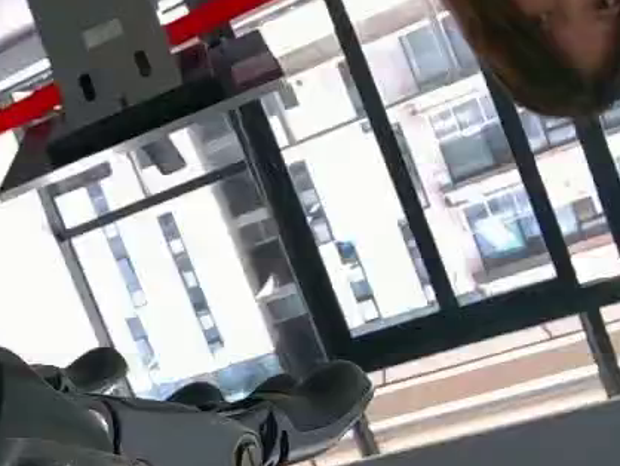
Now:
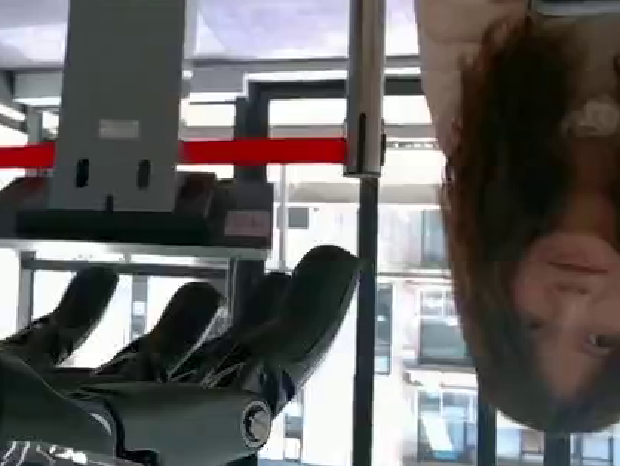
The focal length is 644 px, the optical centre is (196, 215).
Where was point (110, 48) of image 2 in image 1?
out of view
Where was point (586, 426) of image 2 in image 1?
out of view
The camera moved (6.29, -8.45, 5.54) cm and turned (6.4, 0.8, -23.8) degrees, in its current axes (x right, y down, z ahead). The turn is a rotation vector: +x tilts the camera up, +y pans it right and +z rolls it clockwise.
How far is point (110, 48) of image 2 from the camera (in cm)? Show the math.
In image 1: out of view, so can't triangulate
Estimated depth ≈ 105.4 cm
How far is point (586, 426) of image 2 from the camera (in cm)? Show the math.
In image 1: out of view, so can't triangulate
Estimated depth ≈ 65.7 cm
